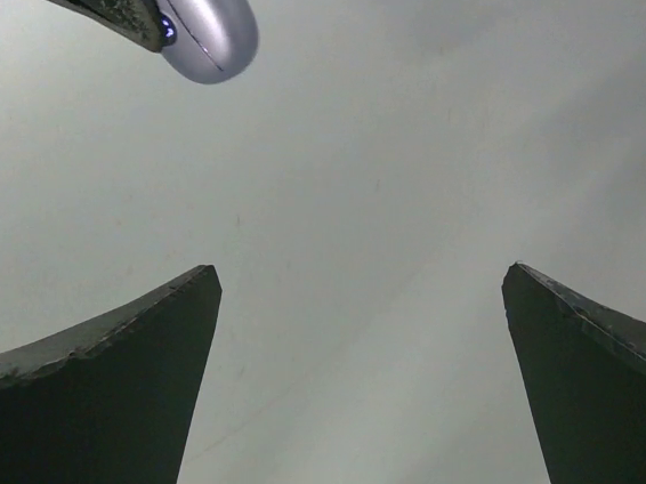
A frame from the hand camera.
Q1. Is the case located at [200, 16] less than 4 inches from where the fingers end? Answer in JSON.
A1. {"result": false}

